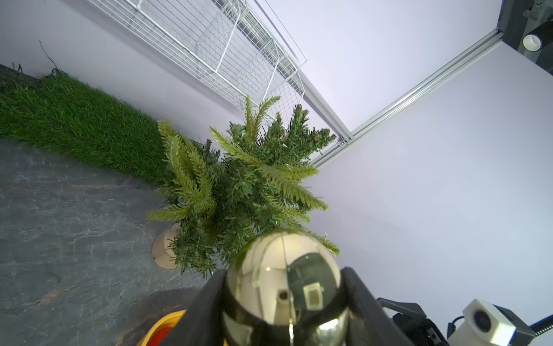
Prompt: Which of the point at <140, 167> or the point at <454, 88> is the shorter distance from the camera?
Response: The point at <140, 167>.

Prompt: Which of the point at <276, 162> or the point at <376, 273> is the shorter distance from the camera?
Response: The point at <276, 162>.

Prompt: Which of the point at <353, 71> or the point at <235, 270> is the shorter distance from the camera?
Response: The point at <235, 270>.

Prompt: What's the spatial distance between the point at <140, 167> and the point at <376, 273>? No need to be exact. Write numbers in words.
Response: Seventy-six centimetres.

